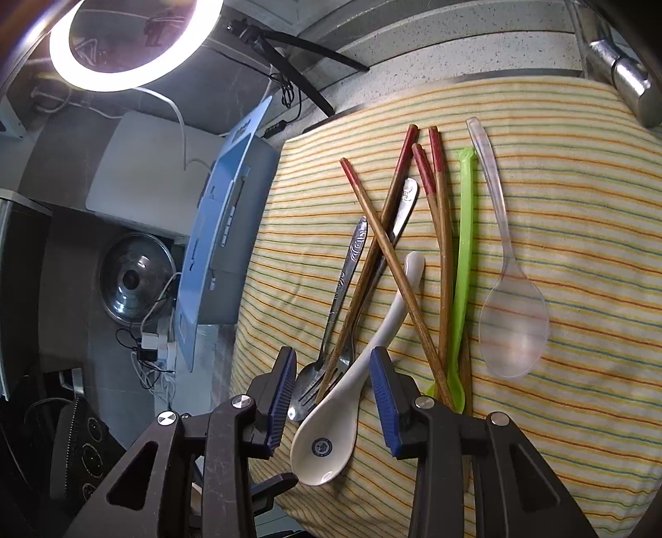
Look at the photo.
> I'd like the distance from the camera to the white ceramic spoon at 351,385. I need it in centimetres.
15.4 cm
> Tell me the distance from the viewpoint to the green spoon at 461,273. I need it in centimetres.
11.9 cm
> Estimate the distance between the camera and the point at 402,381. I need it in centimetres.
9.1 cm
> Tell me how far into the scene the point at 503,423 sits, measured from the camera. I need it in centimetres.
6.0 cm
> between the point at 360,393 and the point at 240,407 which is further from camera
the point at 360,393
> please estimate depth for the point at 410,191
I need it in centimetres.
16.1 cm
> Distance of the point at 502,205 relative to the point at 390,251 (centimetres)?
7.1 cm
